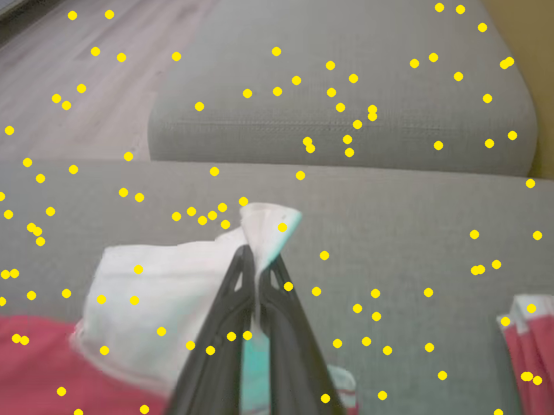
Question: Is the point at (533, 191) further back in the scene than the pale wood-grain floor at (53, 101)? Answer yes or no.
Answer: no

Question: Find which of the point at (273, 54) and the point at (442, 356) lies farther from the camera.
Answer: the point at (273, 54)

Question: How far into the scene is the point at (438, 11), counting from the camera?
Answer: roughly 50.2cm

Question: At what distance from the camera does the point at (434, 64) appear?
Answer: roughly 41.0cm

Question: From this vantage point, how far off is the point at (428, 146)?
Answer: roughly 37.4cm

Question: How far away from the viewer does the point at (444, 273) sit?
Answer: roughly 20.3cm

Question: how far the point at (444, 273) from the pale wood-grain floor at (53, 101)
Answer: roughly 155.4cm

